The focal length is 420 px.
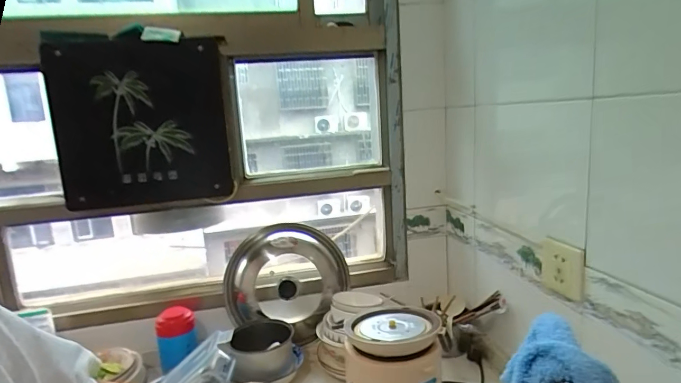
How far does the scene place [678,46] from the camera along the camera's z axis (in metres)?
1.081

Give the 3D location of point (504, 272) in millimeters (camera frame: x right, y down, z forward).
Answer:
(341, 169, 872)

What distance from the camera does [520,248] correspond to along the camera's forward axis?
80.8cm

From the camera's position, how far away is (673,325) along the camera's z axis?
51.6 centimetres

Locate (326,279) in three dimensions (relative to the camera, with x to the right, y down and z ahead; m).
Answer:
(-0.035, 0.222, 1.059)

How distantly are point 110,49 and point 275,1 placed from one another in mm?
396

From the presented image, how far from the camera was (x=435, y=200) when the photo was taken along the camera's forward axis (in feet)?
3.618

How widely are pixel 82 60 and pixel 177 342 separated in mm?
611

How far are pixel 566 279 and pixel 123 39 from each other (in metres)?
0.948

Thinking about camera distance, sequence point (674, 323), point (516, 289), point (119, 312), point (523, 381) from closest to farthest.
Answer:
point (523, 381) → point (674, 323) → point (516, 289) → point (119, 312)

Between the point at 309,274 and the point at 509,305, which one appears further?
the point at 309,274

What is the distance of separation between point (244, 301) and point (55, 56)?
25.74 inches

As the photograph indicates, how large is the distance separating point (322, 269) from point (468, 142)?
1.806 ft

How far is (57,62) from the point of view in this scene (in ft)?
2.697

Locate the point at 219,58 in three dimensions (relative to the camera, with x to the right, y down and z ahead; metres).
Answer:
(-0.251, -0.275, 0.871)

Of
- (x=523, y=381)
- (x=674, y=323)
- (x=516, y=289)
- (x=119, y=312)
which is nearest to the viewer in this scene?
(x=523, y=381)

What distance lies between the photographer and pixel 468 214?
1.003 m

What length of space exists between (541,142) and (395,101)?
404mm

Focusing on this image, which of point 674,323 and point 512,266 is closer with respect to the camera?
point 674,323

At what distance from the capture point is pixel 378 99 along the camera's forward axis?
111.2cm

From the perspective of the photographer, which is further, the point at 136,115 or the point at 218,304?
the point at 218,304

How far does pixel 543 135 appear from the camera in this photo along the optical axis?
42.51 inches

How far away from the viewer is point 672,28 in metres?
1.030
